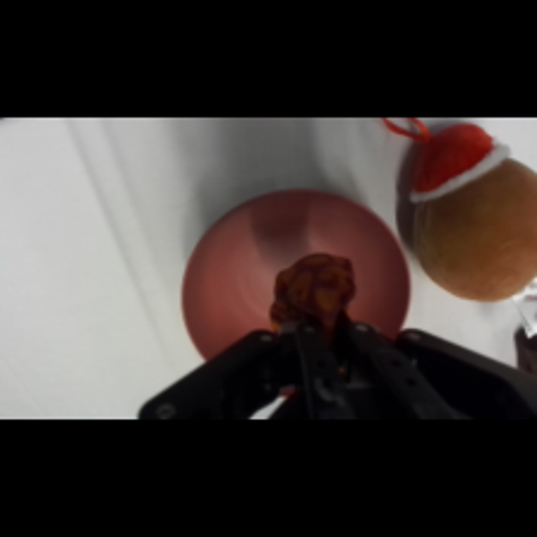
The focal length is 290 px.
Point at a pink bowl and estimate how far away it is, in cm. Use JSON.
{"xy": [240, 269], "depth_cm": 27.2}
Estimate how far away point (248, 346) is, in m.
0.109
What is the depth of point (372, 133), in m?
0.237
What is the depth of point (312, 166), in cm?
24.5
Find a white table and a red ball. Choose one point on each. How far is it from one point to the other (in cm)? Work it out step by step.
White table: pixel (97, 240), depth ≈ 26.4 cm
Red ball: pixel (317, 288), depth ≈ 14.1 cm
Difference across the image ≈ 18.4 cm
Depth difference = 26.4 - 14.1 = 12.3 cm
Distance = sqrt(difference across the image^2 + depth difference^2) = sqrt(18.4^2 + 12.3^2) = 22.1 cm
